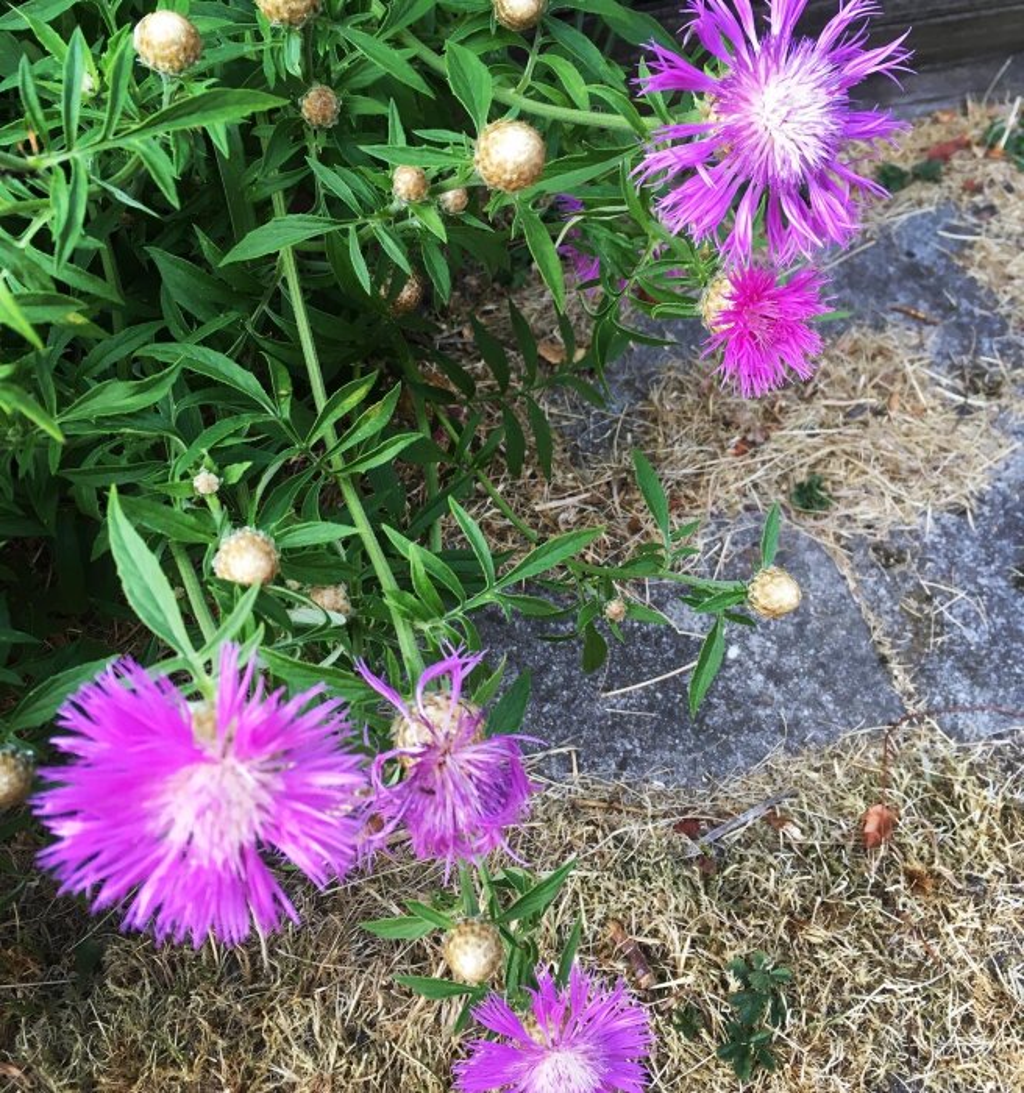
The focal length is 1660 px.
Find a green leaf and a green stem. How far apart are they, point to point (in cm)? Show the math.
Green leaf: pixel (145, 581), depth ≈ 35.1 cm
Green stem: pixel (333, 462), depth ≈ 44.3 cm
Gap across the image ≈ 4.2 cm
Depth gap = 44.3 - 35.1 = 9.2 cm
Total distance = √(gap across the image² + depth gap²) = √(4.2² + 9.2²) = 10.1 cm
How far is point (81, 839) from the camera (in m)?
0.326
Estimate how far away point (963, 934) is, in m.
0.565
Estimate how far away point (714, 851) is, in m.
0.573
